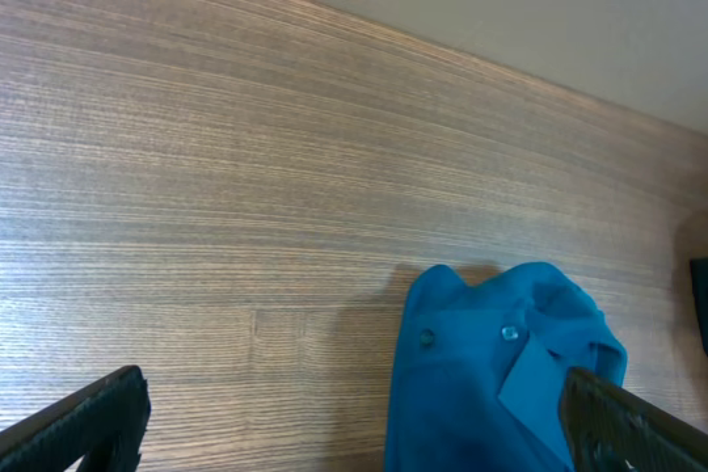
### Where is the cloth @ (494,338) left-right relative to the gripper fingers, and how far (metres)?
0.103 m to the right

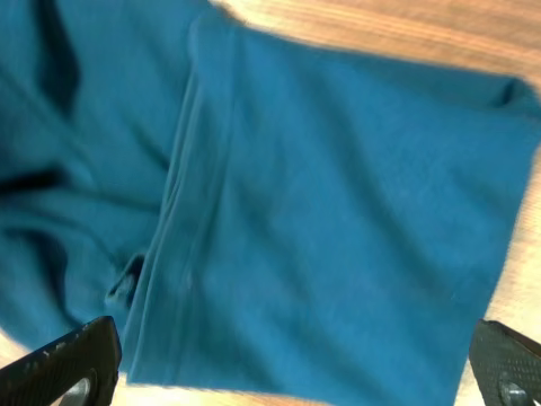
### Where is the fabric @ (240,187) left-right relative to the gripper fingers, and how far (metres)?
0.036 m to the left

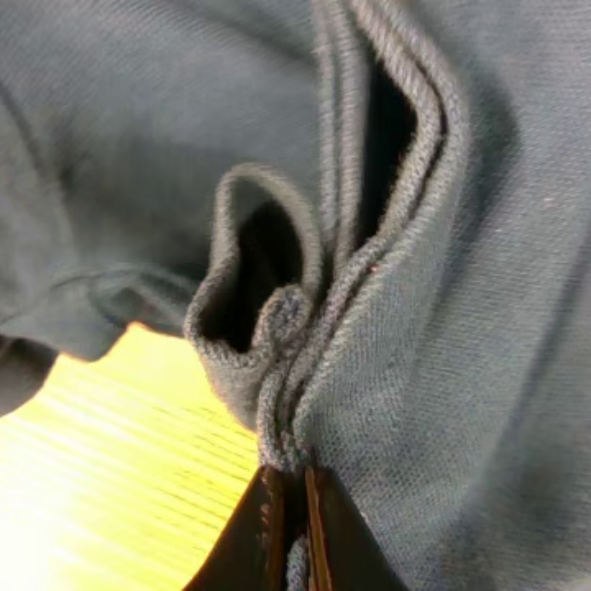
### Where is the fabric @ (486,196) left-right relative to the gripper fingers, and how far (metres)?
0.045 m to the right

